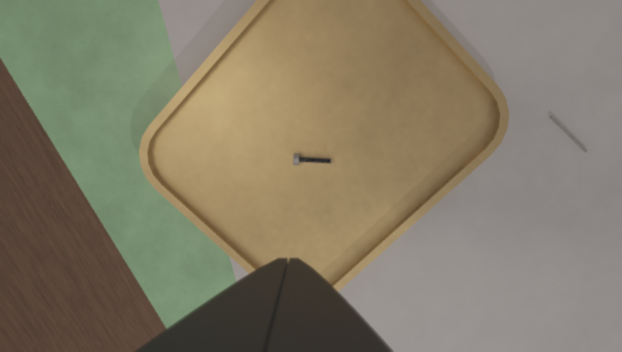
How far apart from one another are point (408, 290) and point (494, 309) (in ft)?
0.29

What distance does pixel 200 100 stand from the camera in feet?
1.05

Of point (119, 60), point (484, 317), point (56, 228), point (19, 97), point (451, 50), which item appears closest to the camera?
point (451, 50)

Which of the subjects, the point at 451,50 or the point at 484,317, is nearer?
the point at 451,50

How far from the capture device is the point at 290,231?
34.3 cm

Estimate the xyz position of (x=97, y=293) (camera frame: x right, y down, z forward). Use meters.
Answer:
(-0.819, 0.451, 1.334)

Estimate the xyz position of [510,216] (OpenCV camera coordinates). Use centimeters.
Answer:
(19.1, 3.9, 33.3)

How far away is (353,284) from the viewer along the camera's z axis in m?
0.35

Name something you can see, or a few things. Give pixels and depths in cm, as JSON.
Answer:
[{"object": "tray", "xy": [324, 103], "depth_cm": 31.7}, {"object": "bolt", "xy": [305, 159], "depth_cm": 32.0}]

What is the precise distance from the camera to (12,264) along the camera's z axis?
1.32 metres

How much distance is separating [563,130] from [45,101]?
48.1 centimetres

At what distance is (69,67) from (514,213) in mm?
441

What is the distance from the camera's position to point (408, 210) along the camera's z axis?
33.3 cm

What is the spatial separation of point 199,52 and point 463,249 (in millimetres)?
313

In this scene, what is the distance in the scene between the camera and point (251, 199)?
1.108 feet

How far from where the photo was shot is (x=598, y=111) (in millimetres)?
311

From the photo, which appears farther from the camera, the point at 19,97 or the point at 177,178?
the point at 19,97

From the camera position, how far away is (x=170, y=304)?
14.50 inches
